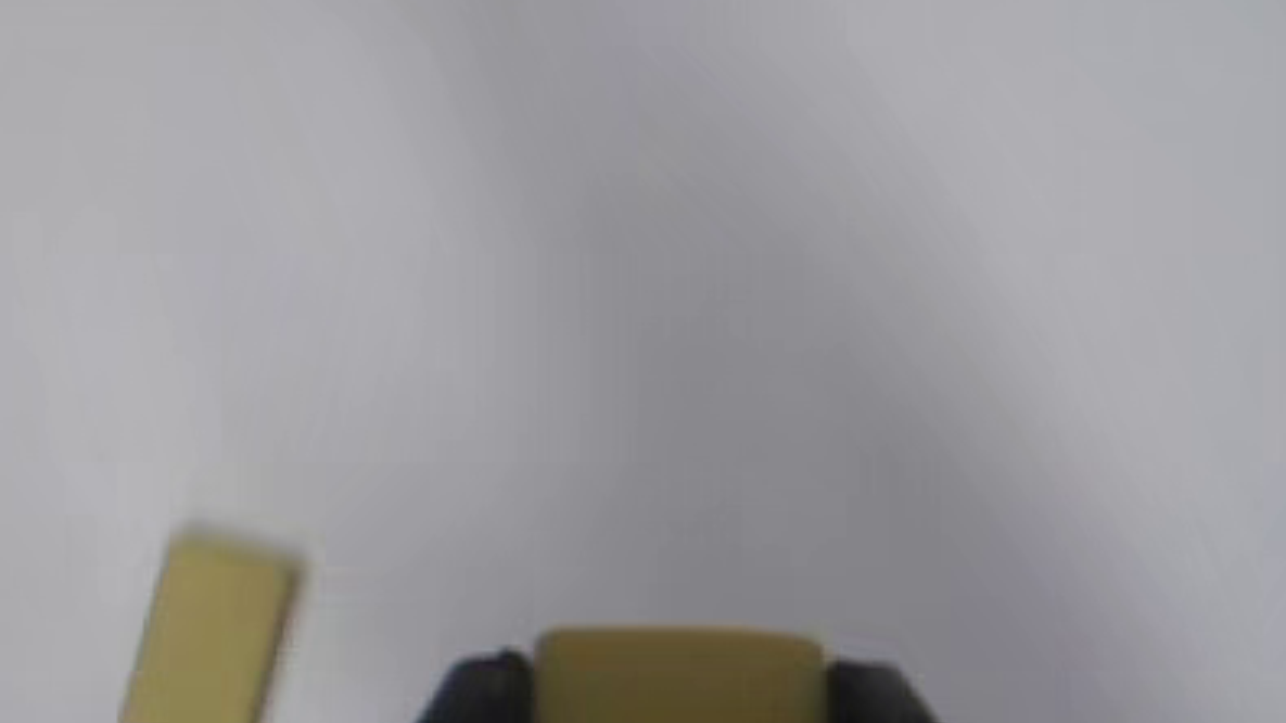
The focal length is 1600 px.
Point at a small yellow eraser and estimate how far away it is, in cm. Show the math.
Location: (223, 604)
Endpoints: (149, 626), (275, 660)
Size in the image = √((275 - 149)² + (660 - 626)²) = 131 px
Real size ≈ 2.3 cm
Distance from the camera = focal length · real size / size in the image = 1600 · 2.3 / 131 = 28.1 cm
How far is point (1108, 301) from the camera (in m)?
0.307
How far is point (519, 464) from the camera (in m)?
0.292
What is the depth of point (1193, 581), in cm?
30.3
